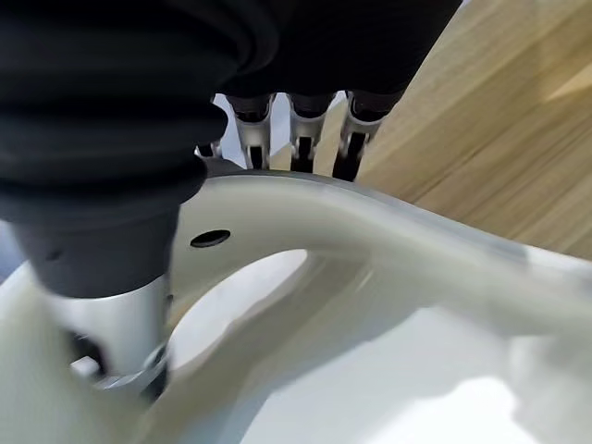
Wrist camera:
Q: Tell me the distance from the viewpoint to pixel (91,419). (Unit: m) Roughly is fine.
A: The range from the camera to pixel (91,419) is 0.11 metres.
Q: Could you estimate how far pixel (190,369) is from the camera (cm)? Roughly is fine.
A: From the lens, pixel (190,369) is about 15 centimetres away.
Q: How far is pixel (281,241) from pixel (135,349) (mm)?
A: The Euclidean distance from pixel (281,241) to pixel (135,349) measures 64 millimetres.
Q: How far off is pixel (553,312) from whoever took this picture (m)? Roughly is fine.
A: Pixel (553,312) lies at roughly 0.10 metres from the camera.
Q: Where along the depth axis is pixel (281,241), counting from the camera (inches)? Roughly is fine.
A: From where the picture was taken, pixel (281,241) is about 5 inches away.
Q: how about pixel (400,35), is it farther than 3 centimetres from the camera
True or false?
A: true
